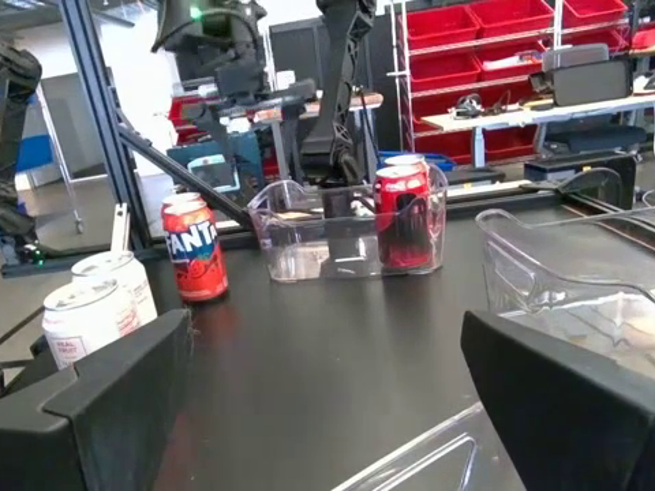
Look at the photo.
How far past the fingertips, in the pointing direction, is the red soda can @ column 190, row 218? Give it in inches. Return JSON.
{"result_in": 16.5}
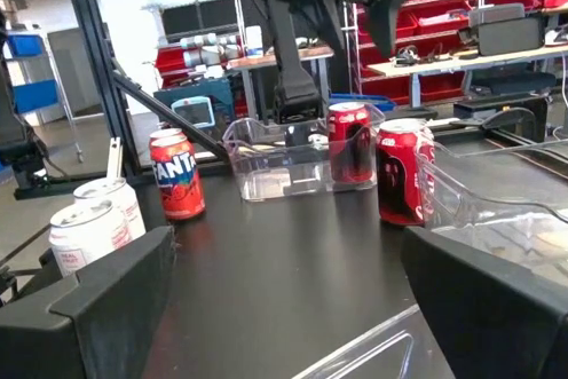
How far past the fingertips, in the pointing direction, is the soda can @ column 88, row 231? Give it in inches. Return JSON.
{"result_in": 7.2}
